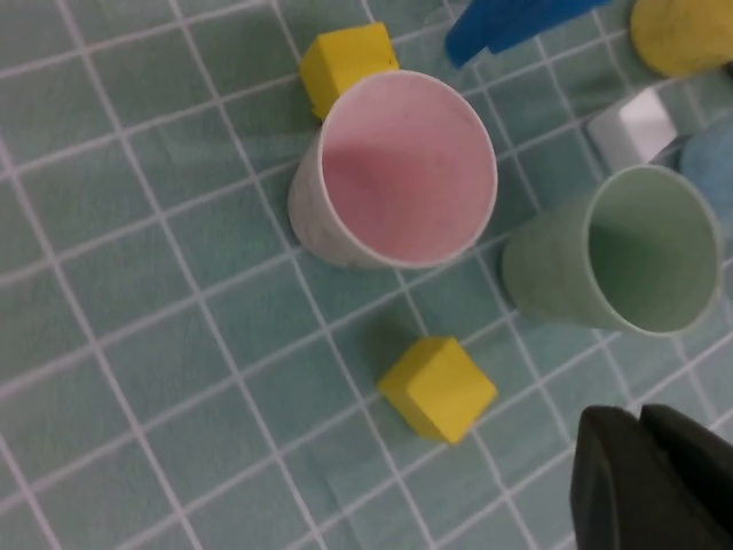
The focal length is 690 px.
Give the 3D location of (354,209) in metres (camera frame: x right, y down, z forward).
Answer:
(-0.008, -0.039, 0.371)

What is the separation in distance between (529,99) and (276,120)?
160 millimetres

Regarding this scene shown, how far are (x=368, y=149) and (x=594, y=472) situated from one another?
0.268 meters

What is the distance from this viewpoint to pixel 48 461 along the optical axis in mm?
307

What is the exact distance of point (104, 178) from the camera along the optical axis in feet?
1.101

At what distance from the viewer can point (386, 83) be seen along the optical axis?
11.39 inches

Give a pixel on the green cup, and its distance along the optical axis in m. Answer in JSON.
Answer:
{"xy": [620, 259], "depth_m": 0.371}

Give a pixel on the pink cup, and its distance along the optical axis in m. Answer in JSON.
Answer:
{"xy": [395, 172], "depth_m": 0.357}

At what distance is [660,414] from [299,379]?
0.254m

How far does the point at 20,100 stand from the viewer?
1.080 feet

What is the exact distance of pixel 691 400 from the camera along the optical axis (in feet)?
1.407

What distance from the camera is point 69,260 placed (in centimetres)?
32.4

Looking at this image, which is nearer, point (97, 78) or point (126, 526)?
point (126, 526)

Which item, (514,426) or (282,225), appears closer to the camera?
(282,225)

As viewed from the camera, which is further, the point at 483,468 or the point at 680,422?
the point at 483,468

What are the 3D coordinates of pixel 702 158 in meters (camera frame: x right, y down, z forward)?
(0.205, -0.076, 0.431)

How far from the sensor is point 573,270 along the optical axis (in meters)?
0.317

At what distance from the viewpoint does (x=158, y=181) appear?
344 mm

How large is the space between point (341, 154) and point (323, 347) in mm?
99
